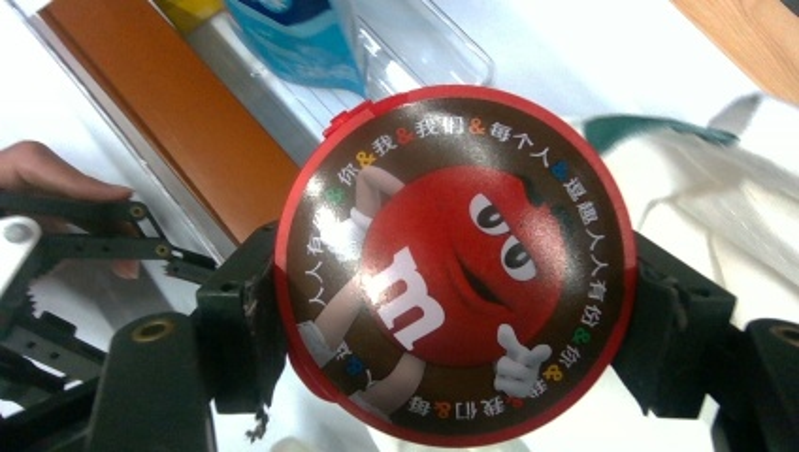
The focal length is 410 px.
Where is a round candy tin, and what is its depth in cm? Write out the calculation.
Location: (456, 253)
Opposite edges: (276, 266), (634, 266)
Apparent size = 634 − 276 = 358 px
True size ≈ 6.7 cm
Distance from the camera = focal length × true size / apparent size = 410 × 6.7 / 358 = 7.7 cm
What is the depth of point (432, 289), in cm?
7.7
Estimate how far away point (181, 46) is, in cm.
21.4
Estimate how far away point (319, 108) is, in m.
0.272
